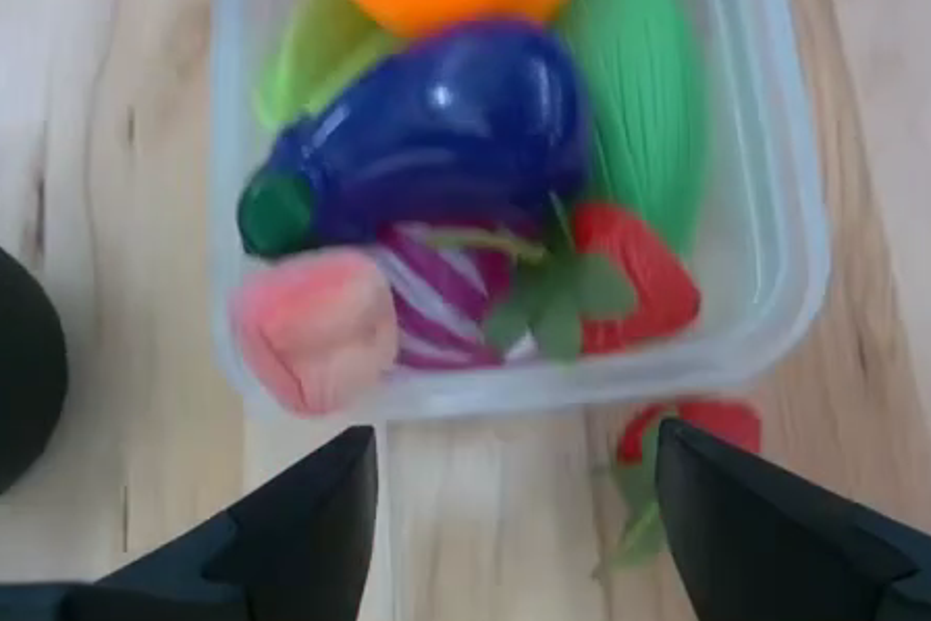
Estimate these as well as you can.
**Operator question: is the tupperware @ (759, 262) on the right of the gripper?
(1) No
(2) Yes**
2

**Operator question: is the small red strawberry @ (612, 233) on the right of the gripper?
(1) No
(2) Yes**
2

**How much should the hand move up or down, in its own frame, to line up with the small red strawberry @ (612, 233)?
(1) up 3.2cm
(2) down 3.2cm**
1

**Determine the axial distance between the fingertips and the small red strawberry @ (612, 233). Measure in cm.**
2.1cm

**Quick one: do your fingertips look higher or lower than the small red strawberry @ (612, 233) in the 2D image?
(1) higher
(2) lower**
2

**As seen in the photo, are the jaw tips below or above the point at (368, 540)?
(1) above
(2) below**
1

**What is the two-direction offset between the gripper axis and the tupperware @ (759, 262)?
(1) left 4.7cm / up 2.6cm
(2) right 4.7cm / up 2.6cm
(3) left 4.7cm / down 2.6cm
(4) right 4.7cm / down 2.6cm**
2

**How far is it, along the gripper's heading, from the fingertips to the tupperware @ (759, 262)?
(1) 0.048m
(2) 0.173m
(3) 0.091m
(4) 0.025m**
4

